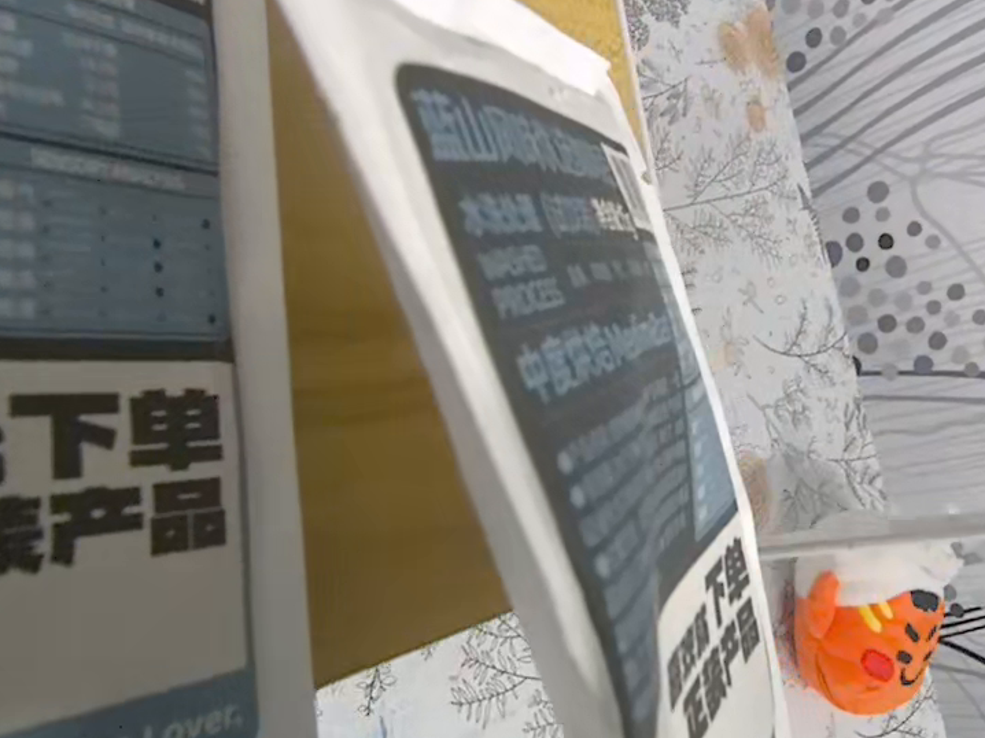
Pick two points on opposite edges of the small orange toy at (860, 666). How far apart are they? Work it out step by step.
Real span ≈ 5.3 cm
Opposite edges: (852, 714), (872, 602)
Span in the image = √((872 - 852)² + (714 - 602)²) = 114 px
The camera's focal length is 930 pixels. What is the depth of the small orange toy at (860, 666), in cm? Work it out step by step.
Distance from the camera = focal length × real span / span in the image = 930 × 5.3 / 114 = 43.2 cm
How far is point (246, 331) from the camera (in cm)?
11.1
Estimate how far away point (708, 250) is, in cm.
49.3
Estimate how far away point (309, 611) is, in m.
0.118
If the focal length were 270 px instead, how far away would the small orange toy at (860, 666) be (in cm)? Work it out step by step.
Distance from the camera = focal length × real span / span in the image = 270 × 5.3 / 114 = 12.6 cm
